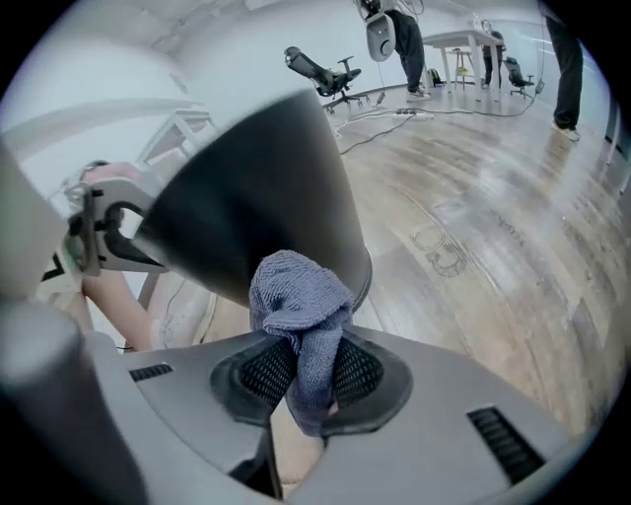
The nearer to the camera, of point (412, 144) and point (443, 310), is point (443, 310).
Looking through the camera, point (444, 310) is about 165mm away.
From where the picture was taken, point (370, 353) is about 61mm away.
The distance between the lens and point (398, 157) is 413mm.
